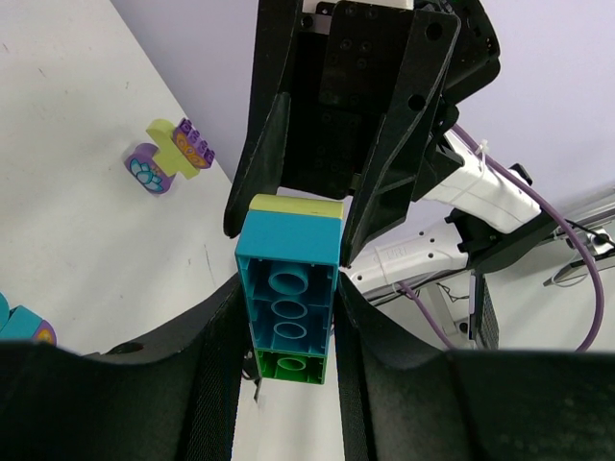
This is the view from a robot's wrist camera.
does the green brick at (x=293, y=366) sit further than 0.074 m away from the lens
[a] No
[b] Yes
=> [b]
Is it the case that the small teal brick at (x=19, y=321) lies farther from the camera than the point at (x=465, y=239)?
[a] Yes
[b] No
=> [b]
How much distance lies between the small teal brick at (x=19, y=321) and the green brick at (x=293, y=366), point to point?
[a] 0.970 m
[b] 0.456 m
[c] 0.214 m
[d] 0.101 m
=> [c]
